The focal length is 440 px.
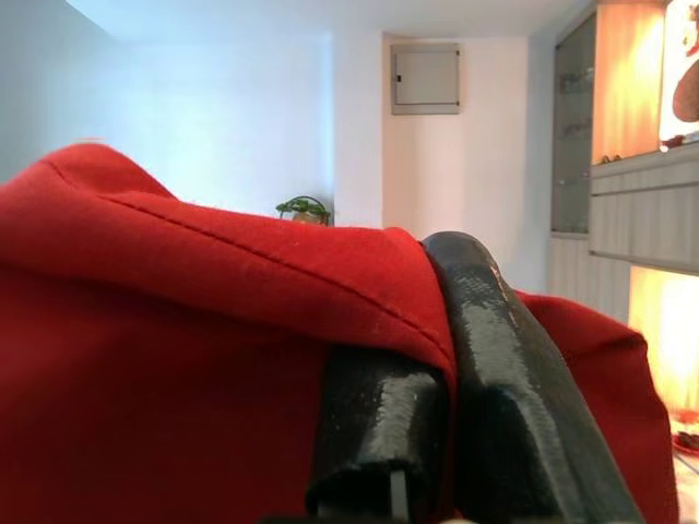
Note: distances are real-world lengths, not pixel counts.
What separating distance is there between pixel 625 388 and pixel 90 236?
10.4 cm

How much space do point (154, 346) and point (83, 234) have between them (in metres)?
0.020

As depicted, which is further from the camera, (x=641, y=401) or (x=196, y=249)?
(x=641, y=401)

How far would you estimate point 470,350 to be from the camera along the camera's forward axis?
0.057 meters

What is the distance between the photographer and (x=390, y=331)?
0.187 feet

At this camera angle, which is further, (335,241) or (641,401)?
(641,401)

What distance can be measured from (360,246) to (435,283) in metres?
0.013

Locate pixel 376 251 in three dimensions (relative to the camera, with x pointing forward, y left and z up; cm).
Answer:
(6.7, -0.4, 0.0)

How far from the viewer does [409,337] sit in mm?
56

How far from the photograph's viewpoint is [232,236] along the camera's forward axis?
6.6 centimetres

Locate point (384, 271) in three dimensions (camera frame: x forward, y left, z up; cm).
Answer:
(6.3, -0.5, -0.2)

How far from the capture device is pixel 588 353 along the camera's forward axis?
0.305 ft

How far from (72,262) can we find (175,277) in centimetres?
1.8

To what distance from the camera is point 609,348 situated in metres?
0.093

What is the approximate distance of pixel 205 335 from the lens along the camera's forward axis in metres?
0.069

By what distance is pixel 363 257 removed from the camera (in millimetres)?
65

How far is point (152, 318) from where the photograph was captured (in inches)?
2.73

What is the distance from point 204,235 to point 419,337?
0.034 metres

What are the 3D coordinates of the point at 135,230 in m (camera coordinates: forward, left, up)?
(0.067, 0.032, 0.004)

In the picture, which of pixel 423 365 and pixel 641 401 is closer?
pixel 423 365
